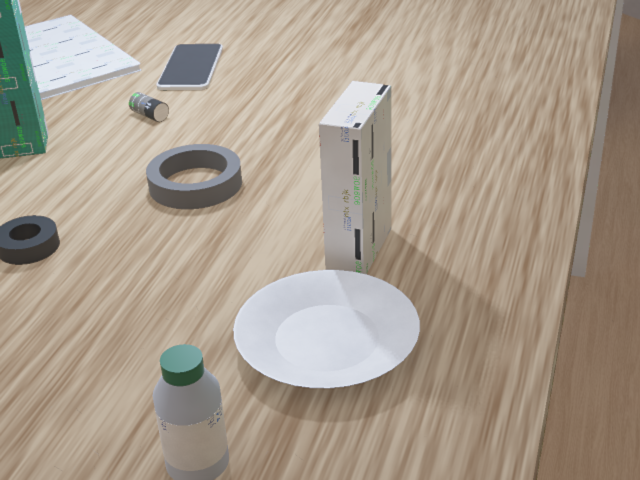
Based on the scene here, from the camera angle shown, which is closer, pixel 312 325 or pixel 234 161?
pixel 312 325

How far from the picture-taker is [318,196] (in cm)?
104.1

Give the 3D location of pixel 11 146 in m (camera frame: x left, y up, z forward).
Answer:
(0.368, 0.111, 1.137)

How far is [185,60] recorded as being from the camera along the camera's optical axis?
4.424 ft

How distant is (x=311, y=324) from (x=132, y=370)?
6.33 inches

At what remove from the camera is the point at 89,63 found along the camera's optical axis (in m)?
1.347

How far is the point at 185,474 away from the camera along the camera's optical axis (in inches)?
27.58

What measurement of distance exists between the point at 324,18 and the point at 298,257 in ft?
2.133

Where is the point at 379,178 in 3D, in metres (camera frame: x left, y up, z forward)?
(-0.056, 0.058, 0.904)

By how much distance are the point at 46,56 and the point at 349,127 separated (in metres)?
0.712

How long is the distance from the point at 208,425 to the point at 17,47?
0.587 m

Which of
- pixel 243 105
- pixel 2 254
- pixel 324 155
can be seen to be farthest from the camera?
pixel 243 105

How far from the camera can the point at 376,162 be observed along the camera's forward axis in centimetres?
88.5

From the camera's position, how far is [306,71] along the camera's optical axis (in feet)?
4.330

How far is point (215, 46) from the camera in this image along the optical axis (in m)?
1.387

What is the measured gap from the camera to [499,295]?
2.891 feet

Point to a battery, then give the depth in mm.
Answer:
(148, 107), 1197 mm

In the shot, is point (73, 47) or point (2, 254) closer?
point (2, 254)
